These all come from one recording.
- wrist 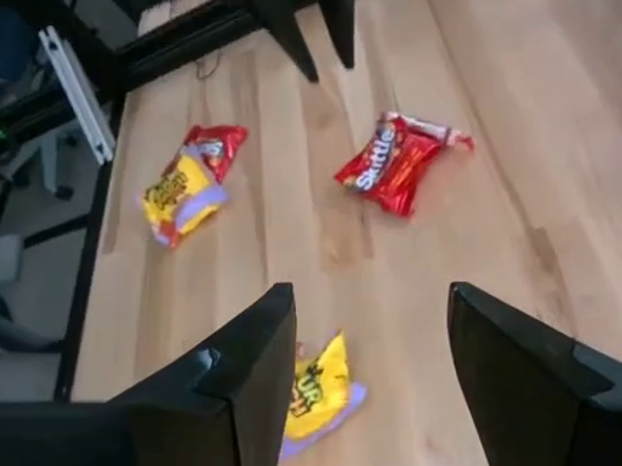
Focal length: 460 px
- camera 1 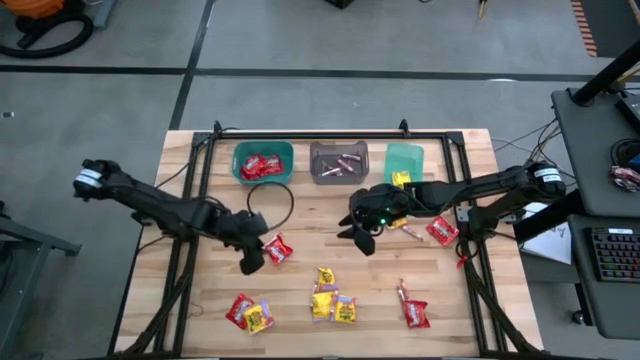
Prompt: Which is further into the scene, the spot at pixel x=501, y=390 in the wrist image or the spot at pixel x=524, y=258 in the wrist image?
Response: The spot at pixel x=524, y=258 in the wrist image

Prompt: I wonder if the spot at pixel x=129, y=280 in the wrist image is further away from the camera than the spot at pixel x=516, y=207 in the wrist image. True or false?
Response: True

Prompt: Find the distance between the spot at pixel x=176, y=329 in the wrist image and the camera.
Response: ~37.6 centimeters

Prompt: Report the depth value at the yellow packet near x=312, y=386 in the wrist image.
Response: ~27.6 centimeters

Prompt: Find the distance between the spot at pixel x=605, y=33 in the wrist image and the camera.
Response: ~33.1 centimeters

